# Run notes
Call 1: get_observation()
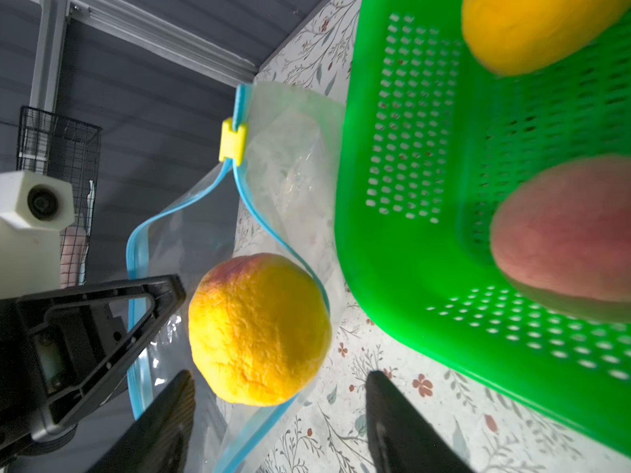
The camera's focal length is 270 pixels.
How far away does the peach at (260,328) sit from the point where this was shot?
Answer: 4.6 in
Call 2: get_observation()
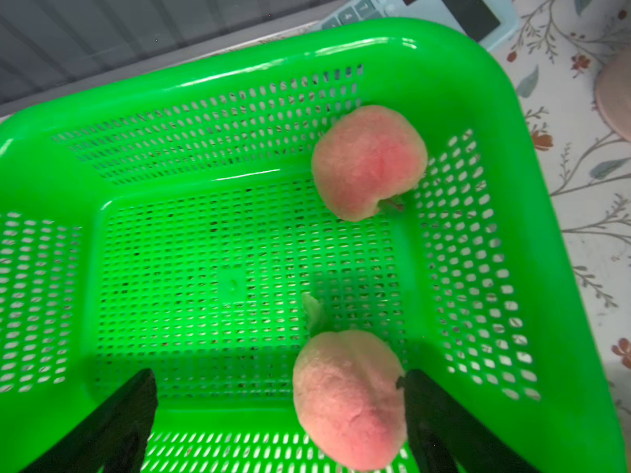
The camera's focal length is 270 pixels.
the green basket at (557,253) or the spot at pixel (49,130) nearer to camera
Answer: The green basket at (557,253)
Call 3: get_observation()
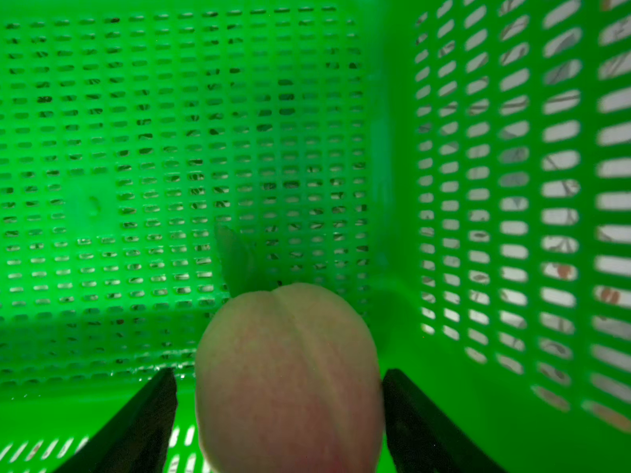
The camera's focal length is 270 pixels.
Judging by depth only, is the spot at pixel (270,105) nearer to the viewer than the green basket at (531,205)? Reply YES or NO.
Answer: NO
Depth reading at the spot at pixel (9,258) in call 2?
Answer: 7.2 in
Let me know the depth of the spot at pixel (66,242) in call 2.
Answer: 8.8 in
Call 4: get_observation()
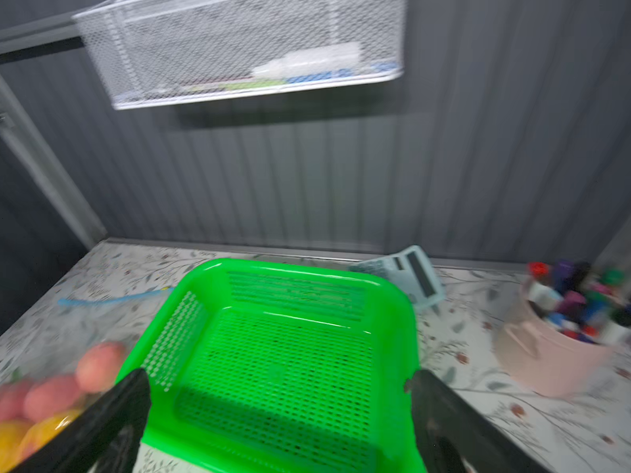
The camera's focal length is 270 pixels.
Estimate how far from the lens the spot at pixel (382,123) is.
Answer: 17.5 in
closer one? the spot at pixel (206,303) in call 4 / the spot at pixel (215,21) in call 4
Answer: The spot at pixel (215,21) in call 4
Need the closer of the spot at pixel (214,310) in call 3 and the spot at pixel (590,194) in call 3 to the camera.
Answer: The spot at pixel (590,194) in call 3
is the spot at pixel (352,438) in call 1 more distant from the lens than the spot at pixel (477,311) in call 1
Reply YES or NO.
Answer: YES
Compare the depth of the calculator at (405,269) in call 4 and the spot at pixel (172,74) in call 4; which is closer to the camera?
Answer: The spot at pixel (172,74) in call 4
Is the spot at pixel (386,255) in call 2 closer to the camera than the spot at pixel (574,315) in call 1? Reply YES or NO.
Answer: NO
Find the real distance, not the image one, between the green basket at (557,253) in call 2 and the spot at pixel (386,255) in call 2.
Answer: 4.1 in
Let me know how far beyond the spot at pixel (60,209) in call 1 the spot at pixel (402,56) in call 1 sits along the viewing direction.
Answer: 2.1 in
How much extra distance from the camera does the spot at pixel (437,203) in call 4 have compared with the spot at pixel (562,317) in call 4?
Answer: 6.8 in
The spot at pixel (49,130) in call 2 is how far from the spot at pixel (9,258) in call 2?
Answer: 4.0 in
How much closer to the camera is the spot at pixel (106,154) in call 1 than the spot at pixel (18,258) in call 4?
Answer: 3.2 in
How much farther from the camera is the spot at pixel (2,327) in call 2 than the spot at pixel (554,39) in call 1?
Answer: 0.9 in
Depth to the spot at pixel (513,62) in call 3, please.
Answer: 3.6 in
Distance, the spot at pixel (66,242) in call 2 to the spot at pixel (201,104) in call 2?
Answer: 7.3 in
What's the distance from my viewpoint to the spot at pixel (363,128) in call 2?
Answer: 6.6 in
